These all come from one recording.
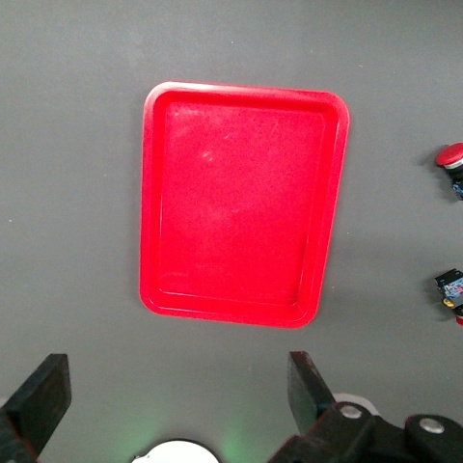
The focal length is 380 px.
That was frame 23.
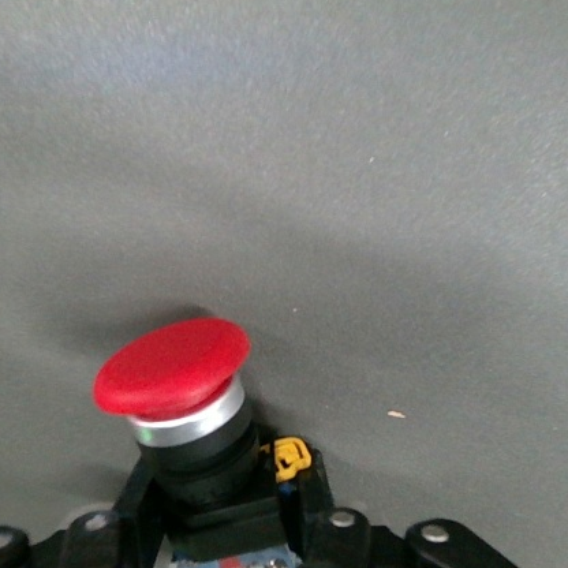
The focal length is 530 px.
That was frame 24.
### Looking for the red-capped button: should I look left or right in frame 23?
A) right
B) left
A

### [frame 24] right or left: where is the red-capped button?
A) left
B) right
A

